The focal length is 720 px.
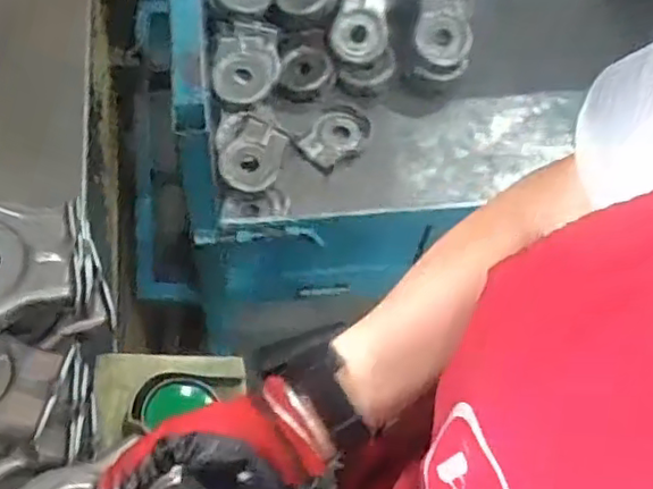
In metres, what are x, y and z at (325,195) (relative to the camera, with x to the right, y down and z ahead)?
(-0.009, -0.075, 1.196)

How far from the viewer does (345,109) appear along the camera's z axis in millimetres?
1261

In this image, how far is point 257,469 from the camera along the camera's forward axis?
41.2cm

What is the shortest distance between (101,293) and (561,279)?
15.98 inches

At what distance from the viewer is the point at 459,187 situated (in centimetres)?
120.1

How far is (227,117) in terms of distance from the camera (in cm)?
116.1

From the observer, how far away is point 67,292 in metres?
0.524

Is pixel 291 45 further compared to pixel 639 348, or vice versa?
pixel 291 45

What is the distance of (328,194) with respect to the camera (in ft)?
3.931

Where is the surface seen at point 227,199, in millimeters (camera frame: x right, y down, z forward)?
(-159, -68, 1123)

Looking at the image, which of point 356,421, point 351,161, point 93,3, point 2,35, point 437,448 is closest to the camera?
point 437,448

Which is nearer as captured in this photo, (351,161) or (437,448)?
(437,448)

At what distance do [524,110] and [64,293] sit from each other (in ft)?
3.061

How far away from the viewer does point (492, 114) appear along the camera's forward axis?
1262mm

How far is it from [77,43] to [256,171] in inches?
13.47

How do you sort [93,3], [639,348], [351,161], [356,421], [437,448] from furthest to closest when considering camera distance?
[351,161] > [93,3] > [356,421] > [437,448] > [639,348]

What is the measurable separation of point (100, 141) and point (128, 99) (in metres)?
0.399

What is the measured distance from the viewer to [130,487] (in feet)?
1.291

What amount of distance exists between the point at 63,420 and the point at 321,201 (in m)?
0.737

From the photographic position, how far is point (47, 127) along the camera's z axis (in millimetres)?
1003

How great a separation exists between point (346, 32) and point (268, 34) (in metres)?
0.135

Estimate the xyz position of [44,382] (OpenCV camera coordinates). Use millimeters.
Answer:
(-208, 102, 498)

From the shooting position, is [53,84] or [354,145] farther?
[354,145]
